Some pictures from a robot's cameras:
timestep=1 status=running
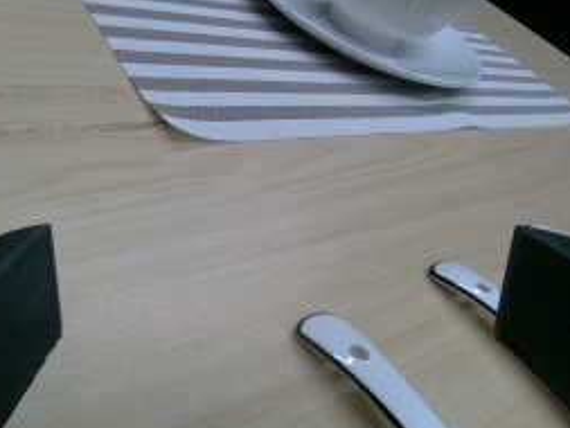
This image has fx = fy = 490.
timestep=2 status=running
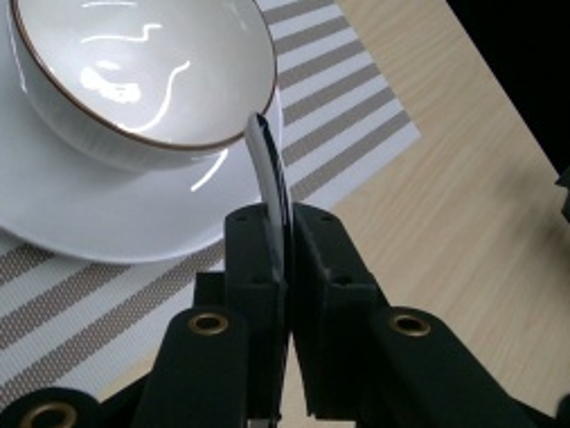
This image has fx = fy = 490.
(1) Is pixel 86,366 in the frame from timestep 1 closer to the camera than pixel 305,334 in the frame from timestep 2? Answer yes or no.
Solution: no
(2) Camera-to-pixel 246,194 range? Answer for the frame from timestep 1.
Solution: 20.0 cm
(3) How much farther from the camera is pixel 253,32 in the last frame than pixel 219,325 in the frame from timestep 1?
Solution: 8.0 cm
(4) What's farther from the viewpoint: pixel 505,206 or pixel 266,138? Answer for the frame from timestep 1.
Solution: pixel 505,206
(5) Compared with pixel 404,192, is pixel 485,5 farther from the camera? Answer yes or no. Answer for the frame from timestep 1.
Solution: yes
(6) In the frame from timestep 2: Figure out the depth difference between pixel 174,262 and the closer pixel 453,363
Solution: 17.8 cm
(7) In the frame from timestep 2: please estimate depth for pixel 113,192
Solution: 22.7 cm
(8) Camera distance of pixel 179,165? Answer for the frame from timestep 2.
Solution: 20.0 cm
